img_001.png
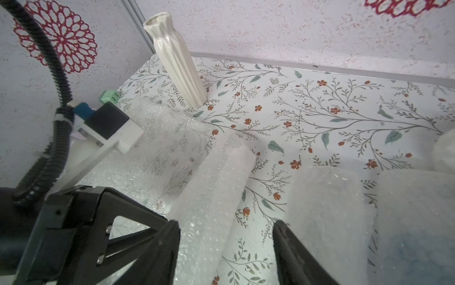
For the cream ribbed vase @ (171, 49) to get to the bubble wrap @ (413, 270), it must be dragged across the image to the right.
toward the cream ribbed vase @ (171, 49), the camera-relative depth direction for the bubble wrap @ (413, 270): farther
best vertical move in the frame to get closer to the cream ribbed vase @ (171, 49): up
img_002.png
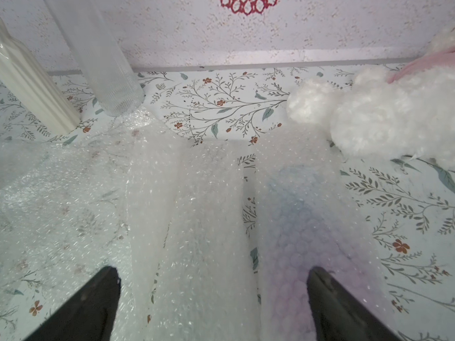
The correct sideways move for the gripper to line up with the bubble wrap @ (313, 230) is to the right.
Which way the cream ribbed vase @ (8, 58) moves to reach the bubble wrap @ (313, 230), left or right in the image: right.
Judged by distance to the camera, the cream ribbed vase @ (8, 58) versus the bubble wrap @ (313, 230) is farther.
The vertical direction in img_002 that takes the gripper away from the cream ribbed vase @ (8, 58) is down.
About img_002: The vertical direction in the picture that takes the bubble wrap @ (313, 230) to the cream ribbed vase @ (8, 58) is up.
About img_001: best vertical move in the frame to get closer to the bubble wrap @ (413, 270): down
